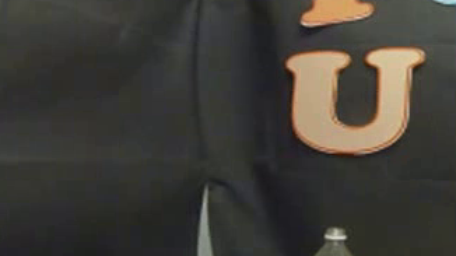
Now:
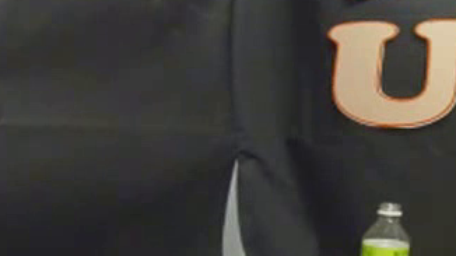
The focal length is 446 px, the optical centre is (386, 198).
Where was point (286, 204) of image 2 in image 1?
[253, 226]
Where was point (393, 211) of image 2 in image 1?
[338, 236]
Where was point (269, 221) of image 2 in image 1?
[239, 243]
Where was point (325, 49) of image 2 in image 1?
[283, 79]
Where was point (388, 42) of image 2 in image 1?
[341, 72]
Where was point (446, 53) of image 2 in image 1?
[395, 81]
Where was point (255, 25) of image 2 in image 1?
[218, 56]
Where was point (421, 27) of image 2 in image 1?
[372, 56]
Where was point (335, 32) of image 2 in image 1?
[291, 63]
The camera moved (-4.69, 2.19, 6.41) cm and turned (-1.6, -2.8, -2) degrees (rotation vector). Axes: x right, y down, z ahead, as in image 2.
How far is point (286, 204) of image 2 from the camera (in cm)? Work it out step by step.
In image 1: (253, 226)
Lens distortion: too large to triangulate
Estimated depth ≈ 106.3 cm
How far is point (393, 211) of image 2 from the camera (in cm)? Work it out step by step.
In image 1: (338, 236)
Lens distortion: too large to triangulate
Estimated depth ≈ 55.1 cm
